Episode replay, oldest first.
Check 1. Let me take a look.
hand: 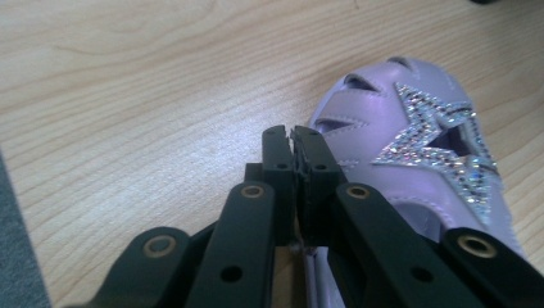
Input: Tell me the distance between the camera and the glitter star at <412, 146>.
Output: 3.4 inches
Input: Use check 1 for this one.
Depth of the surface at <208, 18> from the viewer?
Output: 5.5 inches
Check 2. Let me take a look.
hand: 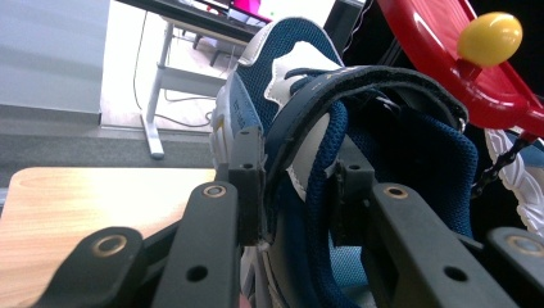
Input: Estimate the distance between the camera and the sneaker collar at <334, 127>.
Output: 3.6 inches
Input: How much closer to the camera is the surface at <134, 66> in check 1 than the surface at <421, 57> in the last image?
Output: 2.3 inches
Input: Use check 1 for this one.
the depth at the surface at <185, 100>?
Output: 5.0 inches
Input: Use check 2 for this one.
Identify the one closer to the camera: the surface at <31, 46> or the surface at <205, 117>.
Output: the surface at <31, 46>
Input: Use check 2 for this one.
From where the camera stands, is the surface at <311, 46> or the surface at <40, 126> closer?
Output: the surface at <311, 46>
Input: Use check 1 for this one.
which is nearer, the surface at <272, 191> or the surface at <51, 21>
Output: the surface at <272, 191>
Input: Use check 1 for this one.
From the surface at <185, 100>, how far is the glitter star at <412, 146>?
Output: 3.8 inches
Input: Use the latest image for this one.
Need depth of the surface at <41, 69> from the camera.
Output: 50.4 inches
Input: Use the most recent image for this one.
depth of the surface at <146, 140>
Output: 63.9 inches
